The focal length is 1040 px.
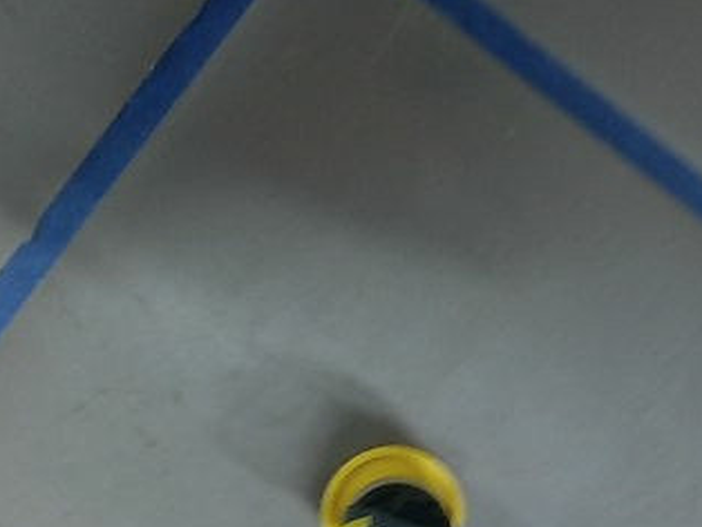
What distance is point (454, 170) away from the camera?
286 mm

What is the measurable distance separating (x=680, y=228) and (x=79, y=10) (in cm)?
17.5

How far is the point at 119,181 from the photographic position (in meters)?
0.277

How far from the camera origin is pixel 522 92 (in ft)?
0.929

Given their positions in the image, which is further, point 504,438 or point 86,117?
point 504,438

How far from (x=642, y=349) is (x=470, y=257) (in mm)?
56

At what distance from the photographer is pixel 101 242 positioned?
11.01 inches

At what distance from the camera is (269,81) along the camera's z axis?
0.905 ft

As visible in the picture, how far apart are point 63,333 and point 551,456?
0.466ft

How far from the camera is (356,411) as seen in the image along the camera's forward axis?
0.296m

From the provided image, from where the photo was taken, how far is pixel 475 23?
10.95 inches

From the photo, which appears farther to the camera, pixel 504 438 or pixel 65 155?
pixel 504 438

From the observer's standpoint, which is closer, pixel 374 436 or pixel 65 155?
pixel 65 155

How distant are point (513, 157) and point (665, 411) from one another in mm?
86

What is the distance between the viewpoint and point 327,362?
293 millimetres

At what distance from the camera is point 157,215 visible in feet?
0.918

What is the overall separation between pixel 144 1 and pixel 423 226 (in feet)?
0.319

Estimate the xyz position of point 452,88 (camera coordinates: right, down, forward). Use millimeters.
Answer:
(28, -48, 281)

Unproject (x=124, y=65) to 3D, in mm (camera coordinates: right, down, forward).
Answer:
(-61, -53, 271)

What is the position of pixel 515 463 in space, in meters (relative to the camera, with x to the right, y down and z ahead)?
(0.047, 0.057, 0.304)

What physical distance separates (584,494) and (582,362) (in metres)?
0.039
